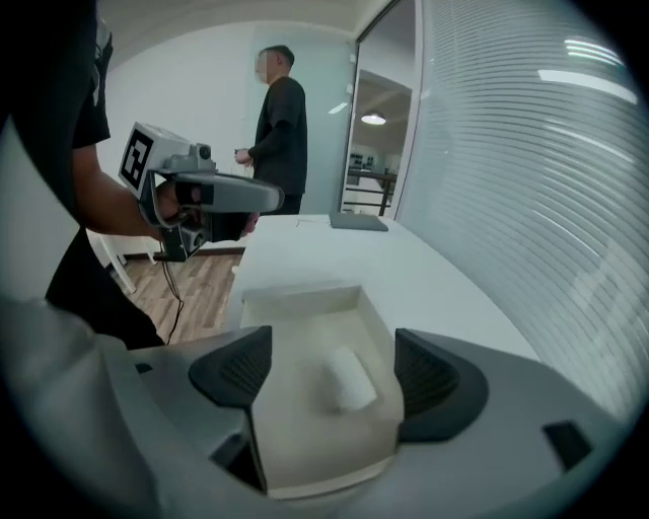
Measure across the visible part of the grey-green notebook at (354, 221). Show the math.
True span: about 22.0 cm
Edges: (329, 219), (385, 224)
Span in the image = sqrt((385 - 329)^2 + (224 - 219)^2) = 56 px
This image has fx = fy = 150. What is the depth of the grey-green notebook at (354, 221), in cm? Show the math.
Distance = focal length * true span / span in the image = 150 * 22.0 / 56 = 58.9 cm
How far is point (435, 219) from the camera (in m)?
0.495
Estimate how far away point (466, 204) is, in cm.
36.3
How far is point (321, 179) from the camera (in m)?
1.366
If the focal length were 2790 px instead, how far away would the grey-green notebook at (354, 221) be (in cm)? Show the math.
Distance = focal length * true span / span in the image = 2790 * 22.0 / 56 = 1096.1 cm
